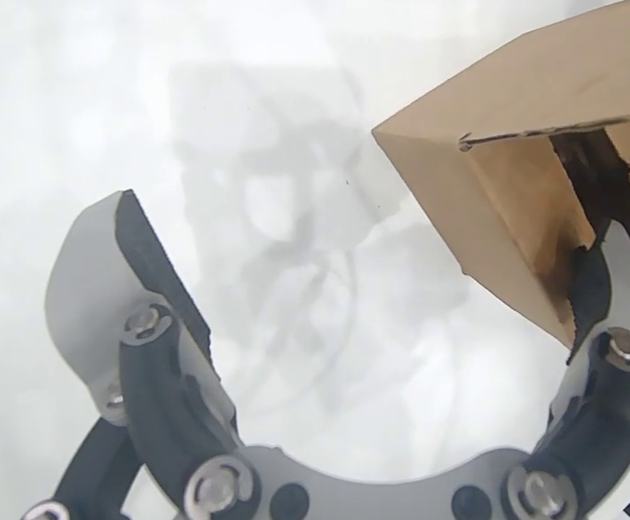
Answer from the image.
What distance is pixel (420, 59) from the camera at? Roughly 15.7 centimeters.
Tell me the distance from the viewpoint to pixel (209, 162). Maybe 16.2 centimeters.
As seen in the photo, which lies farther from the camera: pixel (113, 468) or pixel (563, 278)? I think pixel (563, 278).
